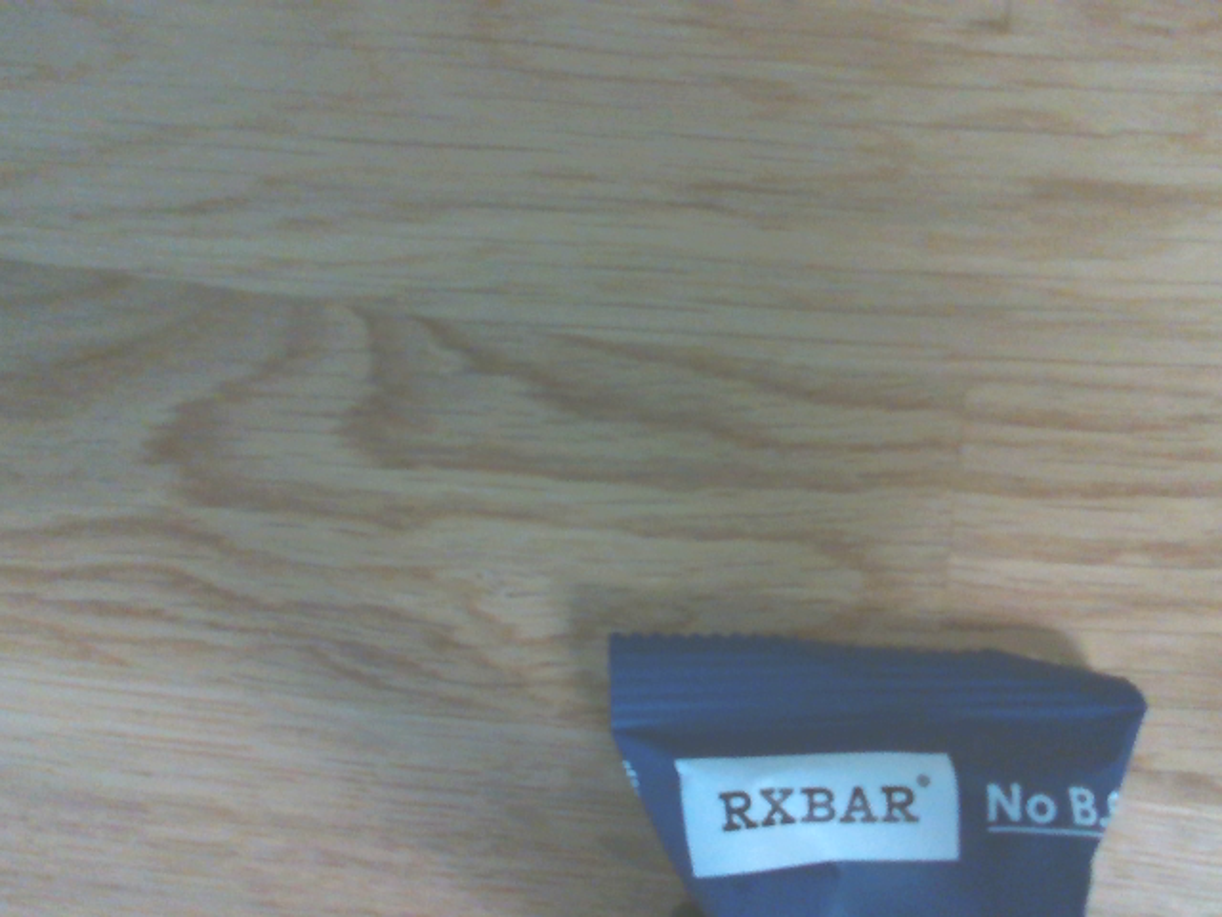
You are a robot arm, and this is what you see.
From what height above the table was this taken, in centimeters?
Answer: 15.5 cm
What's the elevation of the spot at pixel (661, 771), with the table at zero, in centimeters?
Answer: 1.6 cm
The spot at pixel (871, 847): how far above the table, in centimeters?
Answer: 2.2 cm
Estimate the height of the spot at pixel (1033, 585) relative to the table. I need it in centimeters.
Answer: 0.0 cm
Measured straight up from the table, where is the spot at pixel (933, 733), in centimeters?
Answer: 1.7 cm
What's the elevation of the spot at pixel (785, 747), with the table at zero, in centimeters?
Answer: 1.8 cm
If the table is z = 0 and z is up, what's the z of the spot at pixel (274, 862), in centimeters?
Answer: 0.0 cm
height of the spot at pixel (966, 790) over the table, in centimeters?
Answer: 2.0 cm
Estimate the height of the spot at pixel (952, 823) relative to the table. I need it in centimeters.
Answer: 2.1 cm
